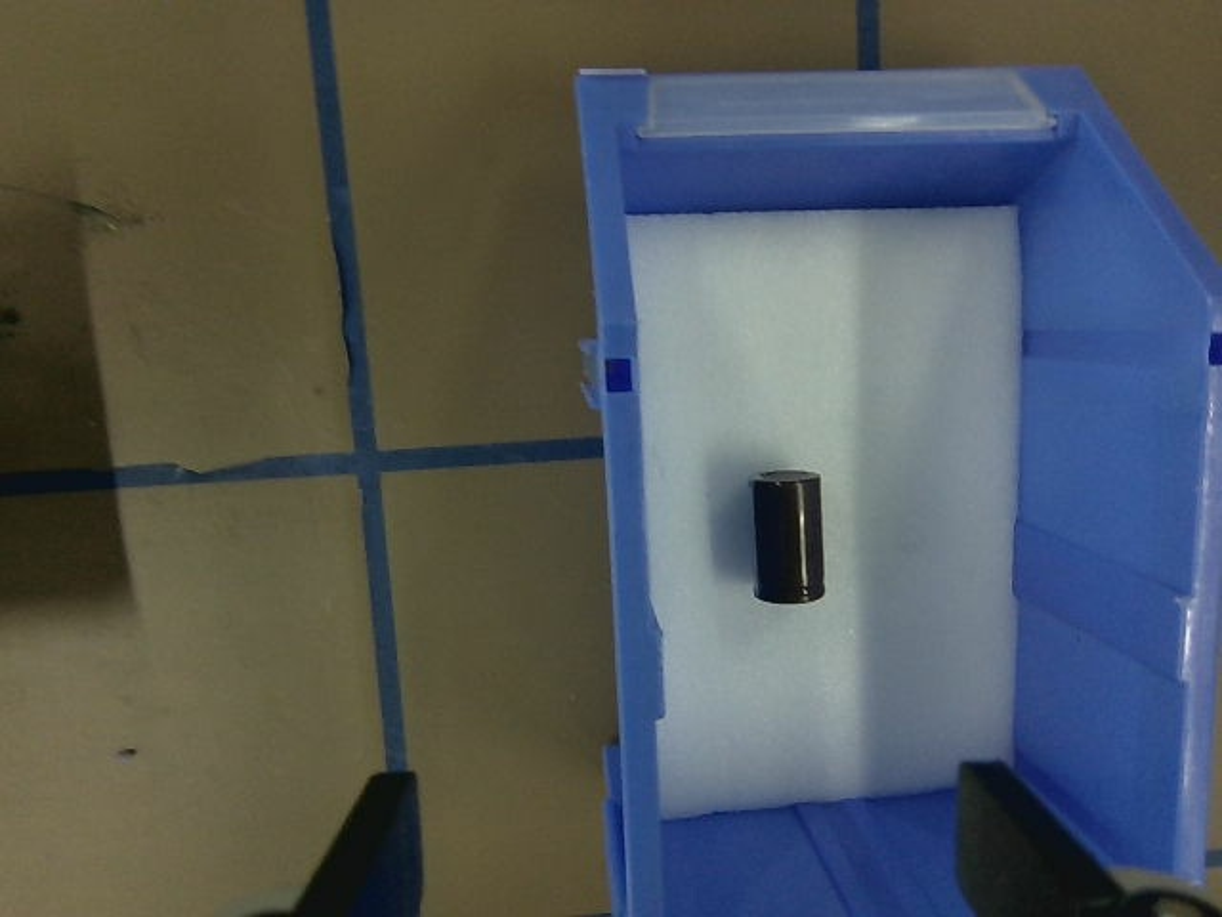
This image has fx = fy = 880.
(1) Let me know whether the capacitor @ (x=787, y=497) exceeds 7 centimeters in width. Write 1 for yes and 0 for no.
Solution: 0
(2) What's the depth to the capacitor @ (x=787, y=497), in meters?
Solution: Its depth is about 0.376 meters.
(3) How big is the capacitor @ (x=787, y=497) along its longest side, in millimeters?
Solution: Maybe 57 millimeters.
